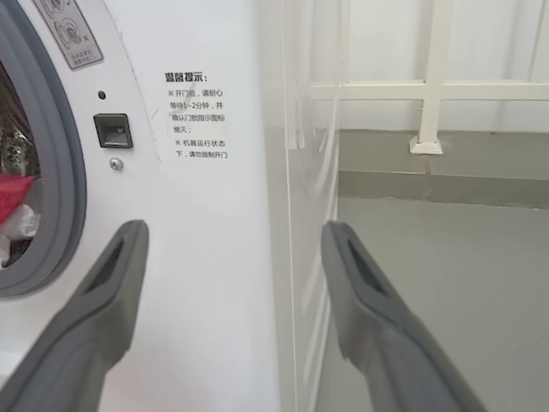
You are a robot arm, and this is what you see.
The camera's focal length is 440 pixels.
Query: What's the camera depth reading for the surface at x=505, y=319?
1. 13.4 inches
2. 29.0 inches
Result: 2
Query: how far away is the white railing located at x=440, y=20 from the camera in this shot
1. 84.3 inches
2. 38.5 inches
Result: 2
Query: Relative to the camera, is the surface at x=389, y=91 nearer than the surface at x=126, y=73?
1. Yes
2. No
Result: 2
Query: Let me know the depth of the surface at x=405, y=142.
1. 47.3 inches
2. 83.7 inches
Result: 1
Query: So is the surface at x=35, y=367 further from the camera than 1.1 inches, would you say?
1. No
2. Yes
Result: 2
